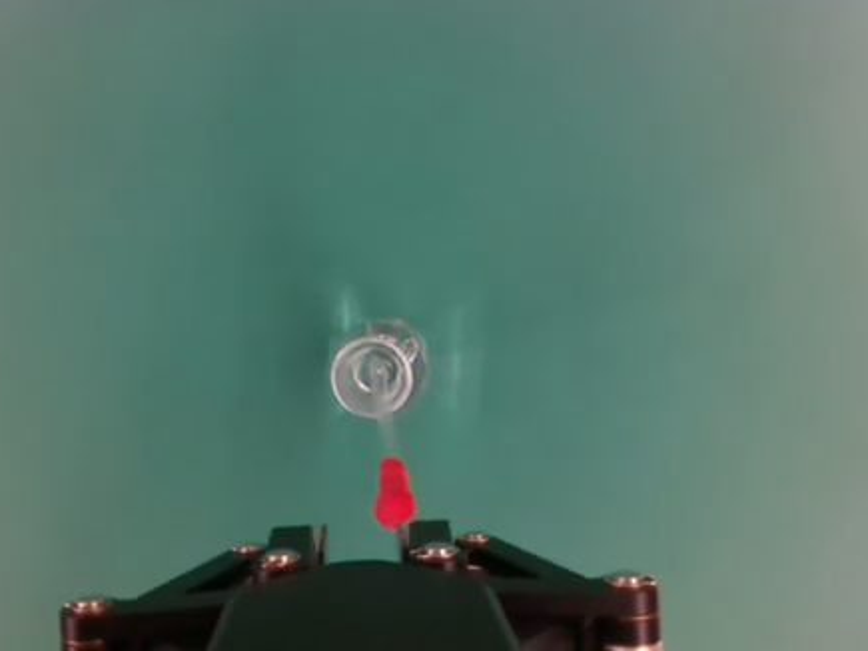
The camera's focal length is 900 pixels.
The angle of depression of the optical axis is 85 degrees.
